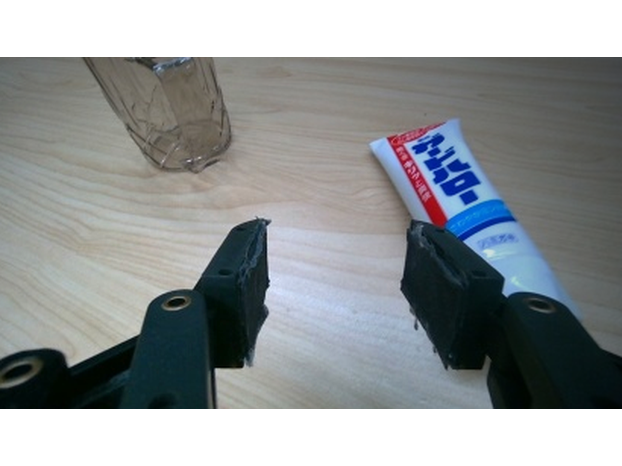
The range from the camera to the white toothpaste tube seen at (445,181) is 6.6 inches.
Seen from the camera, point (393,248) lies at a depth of 7.3 inches.
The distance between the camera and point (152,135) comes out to 8.5 inches.
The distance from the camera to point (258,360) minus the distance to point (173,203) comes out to -2.9 inches.
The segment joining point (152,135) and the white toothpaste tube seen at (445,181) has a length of 7.2 inches.
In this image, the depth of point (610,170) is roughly 8.0 inches.
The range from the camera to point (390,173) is 8.0 inches.
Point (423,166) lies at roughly 7.2 inches from the camera.
